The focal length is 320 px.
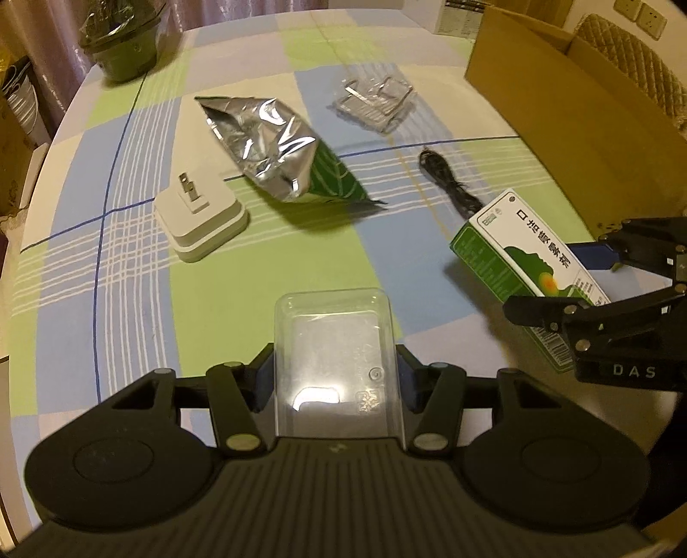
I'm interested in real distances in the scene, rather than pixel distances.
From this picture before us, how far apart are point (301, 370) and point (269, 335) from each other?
0.259 ft

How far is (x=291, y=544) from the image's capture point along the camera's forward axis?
35 millimetres

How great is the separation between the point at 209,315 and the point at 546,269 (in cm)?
22.1

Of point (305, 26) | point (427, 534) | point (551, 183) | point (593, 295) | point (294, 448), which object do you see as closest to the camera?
point (427, 534)

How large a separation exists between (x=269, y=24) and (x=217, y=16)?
3.214 ft

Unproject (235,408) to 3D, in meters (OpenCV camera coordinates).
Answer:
(-0.026, 0.035, 0.074)

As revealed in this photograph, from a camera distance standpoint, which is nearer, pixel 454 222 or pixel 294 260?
pixel 294 260

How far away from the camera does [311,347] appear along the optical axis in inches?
5.36

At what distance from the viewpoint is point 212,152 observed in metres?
0.281

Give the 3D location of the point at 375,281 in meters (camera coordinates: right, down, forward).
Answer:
(0.027, 0.006, 0.227)

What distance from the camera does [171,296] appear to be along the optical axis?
212 mm

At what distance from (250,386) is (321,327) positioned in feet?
0.154

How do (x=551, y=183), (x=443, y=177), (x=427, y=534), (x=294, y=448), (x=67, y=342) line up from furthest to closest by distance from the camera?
1. (x=551, y=183)
2. (x=443, y=177)
3. (x=67, y=342)
4. (x=294, y=448)
5. (x=427, y=534)

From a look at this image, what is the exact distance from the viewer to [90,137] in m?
0.291

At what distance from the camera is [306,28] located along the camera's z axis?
17.11 inches

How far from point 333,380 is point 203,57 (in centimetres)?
49.6

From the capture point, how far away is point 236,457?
0.185 ft

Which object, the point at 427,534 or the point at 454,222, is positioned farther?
the point at 454,222

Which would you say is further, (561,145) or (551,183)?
(551,183)

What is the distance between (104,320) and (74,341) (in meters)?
0.037

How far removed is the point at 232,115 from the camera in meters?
0.246

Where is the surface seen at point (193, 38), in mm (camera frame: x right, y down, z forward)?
(-259, -422, 417)

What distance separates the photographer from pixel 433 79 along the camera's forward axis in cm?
37.3
